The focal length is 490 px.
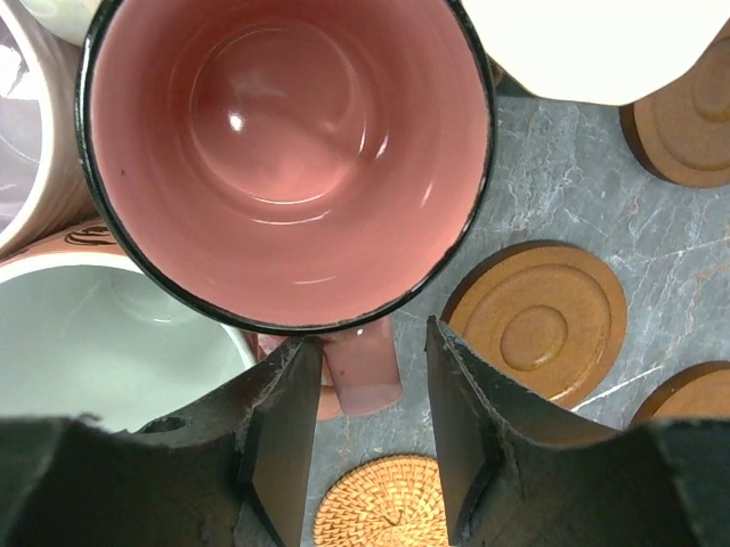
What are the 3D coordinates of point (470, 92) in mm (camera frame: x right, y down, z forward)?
(24, -41, 111)

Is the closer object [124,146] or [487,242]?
[124,146]

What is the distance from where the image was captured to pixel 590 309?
268 mm

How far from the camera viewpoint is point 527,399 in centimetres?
8.5

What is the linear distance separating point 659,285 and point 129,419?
283mm

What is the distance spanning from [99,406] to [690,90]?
29.5cm

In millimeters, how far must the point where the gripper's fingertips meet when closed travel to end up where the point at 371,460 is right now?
167

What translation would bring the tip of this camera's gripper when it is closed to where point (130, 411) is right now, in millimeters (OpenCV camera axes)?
(-85, 31, 25)

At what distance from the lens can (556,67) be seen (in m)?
0.112

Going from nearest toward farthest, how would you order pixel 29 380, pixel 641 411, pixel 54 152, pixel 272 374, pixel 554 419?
pixel 554 419 < pixel 272 374 < pixel 54 152 < pixel 29 380 < pixel 641 411

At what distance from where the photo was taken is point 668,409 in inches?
12.18

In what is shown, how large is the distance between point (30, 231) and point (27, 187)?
0.078m

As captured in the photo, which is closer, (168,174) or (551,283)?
(168,174)

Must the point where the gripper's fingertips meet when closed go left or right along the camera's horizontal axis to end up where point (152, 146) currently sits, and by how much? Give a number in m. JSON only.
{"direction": "left", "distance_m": 0.053}

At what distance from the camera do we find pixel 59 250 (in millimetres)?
117

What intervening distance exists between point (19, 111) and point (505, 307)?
0.230 m

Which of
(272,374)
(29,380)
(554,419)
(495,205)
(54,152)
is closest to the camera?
(554,419)

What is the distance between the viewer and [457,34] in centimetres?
10.5

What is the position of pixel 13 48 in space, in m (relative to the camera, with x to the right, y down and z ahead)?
(-0.127, -0.081, 0.180)

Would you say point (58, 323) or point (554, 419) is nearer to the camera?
point (554, 419)

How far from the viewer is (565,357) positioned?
0.911 feet

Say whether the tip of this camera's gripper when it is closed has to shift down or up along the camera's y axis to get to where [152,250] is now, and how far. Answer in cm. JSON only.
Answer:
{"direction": "up", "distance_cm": 2.2}

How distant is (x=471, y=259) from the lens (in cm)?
25.6

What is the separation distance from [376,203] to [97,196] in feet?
0.240

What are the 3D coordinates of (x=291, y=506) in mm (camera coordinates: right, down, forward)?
(-14, 44, 93)

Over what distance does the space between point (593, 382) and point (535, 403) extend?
0.755 ft

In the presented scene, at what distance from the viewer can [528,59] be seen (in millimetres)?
111
